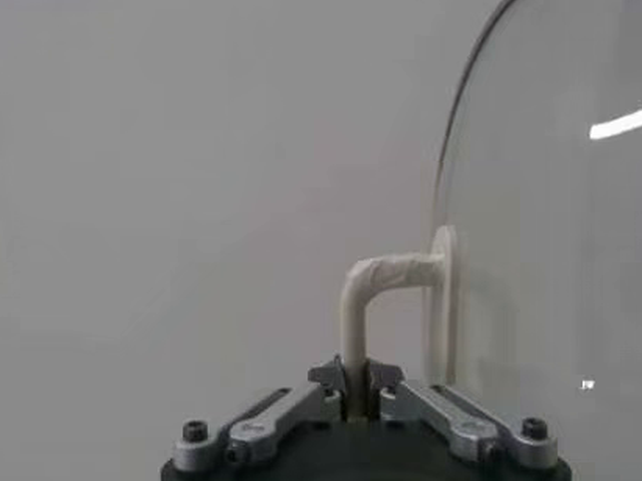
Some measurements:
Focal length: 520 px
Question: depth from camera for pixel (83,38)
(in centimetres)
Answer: 69.2

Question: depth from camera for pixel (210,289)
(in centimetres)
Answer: 59.4

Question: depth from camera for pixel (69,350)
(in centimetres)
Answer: 61.3

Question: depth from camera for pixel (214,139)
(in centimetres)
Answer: 62.8

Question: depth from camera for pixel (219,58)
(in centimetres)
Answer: 64.7

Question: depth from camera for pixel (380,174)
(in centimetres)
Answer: 56.2

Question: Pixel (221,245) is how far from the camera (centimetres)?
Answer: 60.2

